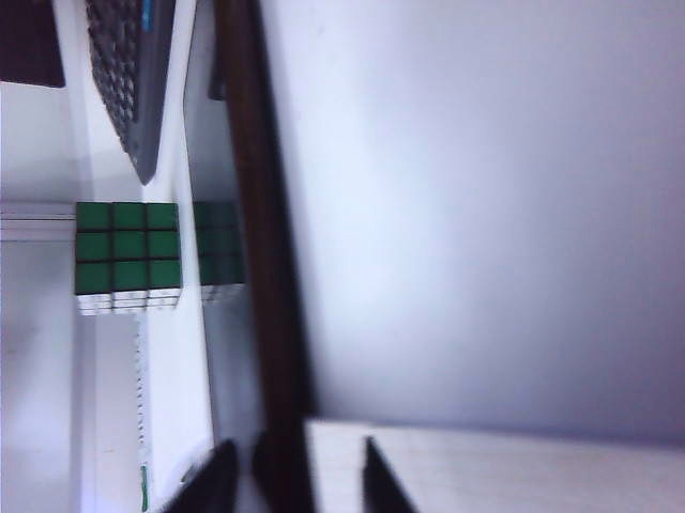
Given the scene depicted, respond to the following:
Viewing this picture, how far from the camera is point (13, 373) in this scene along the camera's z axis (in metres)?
0.765

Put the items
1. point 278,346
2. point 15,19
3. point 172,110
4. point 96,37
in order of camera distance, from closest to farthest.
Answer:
point 278,346, point 172,110, point 15,19, point 96,37

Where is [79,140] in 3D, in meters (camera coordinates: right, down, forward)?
(-0.383, -0.163, 0.697)

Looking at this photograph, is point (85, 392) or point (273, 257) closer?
point (273, 257)

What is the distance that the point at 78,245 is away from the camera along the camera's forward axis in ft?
0.931

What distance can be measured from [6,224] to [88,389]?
0.312 m

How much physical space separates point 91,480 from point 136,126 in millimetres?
574

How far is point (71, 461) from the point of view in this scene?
72.8cm

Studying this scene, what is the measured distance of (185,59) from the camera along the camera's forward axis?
0.279 m

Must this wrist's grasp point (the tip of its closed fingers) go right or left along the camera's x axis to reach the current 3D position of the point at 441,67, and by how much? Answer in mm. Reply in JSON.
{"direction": "right", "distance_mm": 21}

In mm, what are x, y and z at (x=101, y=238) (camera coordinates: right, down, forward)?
(-147, -10, 290)

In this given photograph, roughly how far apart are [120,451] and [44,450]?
4.36 inches

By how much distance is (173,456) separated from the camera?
415 millimetres

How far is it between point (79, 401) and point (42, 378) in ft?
0.255

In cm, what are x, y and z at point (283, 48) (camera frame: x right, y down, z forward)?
(-1.5, -4.7, 11.1)

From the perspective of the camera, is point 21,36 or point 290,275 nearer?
point 290,275

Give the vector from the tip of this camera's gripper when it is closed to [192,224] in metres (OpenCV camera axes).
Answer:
(-0.079, -0.054, 0.179)

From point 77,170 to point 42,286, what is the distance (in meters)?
0.221

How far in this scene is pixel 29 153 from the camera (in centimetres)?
70.8

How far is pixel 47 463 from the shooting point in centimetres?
73.5

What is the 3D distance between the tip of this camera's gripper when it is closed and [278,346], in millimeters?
19

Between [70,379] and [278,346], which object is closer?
[278,346]

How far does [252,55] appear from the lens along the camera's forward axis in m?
0.118

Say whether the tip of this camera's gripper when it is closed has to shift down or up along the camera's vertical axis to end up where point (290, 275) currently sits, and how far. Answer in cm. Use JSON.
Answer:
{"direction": "up", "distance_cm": 3.3}

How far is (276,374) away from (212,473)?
0.80 inches

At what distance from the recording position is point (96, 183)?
80.1 cm

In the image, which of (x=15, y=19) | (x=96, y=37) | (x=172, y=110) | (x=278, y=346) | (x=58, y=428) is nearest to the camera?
(x=278, y=346)
